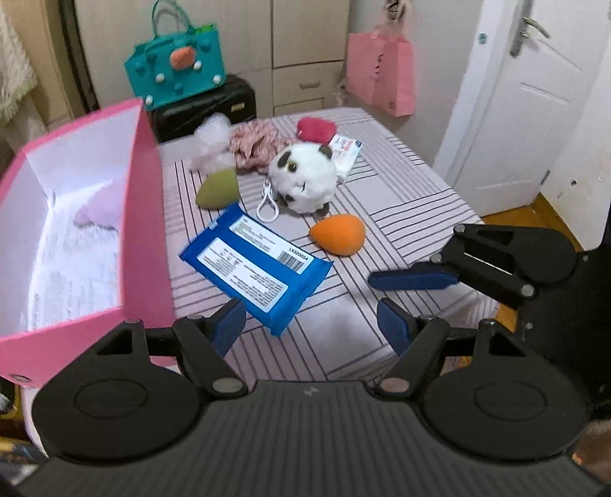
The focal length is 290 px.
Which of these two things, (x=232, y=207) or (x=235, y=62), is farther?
(x=235, y=62)

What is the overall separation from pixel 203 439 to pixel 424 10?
100.2 centimetres

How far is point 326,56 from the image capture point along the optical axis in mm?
1064

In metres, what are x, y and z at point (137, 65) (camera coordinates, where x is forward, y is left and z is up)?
(0.602, 0.493, 0.490)

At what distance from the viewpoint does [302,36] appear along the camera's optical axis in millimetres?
949

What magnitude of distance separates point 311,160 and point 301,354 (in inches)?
6.90

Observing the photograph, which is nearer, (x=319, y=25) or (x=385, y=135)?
(x=385, y=135)

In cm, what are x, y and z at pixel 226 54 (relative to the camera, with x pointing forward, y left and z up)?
(87.8, 30.7, 67.8)

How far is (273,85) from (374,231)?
1017mm

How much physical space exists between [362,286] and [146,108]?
0.856 m

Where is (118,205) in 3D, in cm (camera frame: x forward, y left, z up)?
(26.7, 21.4, 3.5)

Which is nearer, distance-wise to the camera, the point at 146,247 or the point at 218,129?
the point at 146,247

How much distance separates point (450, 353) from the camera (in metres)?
0.087

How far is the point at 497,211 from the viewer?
4.088 feet

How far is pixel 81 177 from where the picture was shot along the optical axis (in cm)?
30.1

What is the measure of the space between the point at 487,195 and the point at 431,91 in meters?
0.610

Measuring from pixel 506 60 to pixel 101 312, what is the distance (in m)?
1.005

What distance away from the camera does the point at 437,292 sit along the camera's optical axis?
0.856ft

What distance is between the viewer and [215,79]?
0.773 metres

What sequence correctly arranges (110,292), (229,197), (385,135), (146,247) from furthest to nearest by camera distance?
(385,135) > (229,197) > (110,292) > (146,247)

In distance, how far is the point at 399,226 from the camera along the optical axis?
0.313m

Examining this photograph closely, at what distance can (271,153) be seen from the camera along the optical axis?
334 millimetres

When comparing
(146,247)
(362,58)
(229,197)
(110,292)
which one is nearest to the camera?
(146,247)
